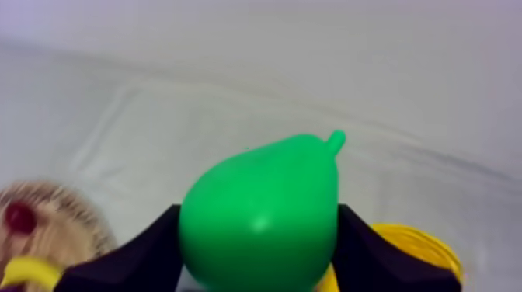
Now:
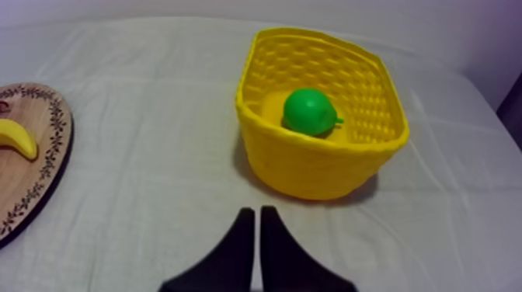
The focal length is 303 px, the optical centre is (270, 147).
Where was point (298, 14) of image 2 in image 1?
[399, 118]
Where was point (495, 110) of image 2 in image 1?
out of view
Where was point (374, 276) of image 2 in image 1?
out of view
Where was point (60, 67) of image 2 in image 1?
[104, 165]
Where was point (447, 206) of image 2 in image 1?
out of view
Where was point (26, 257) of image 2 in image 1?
out of view
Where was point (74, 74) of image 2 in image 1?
[120, 183]
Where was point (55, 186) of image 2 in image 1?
out of view
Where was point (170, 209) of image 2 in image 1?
out of view
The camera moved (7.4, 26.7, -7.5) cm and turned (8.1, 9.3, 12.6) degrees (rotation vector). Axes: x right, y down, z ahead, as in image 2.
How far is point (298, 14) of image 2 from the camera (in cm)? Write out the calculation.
Match in image 1: (399, 118)
Lens distortion: too large to triangulate
Depth ~ 60.3 cm
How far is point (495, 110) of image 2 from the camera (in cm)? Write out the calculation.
Match in image 1: out of view, so can't triangulate
Depth ~ 83.3 cm
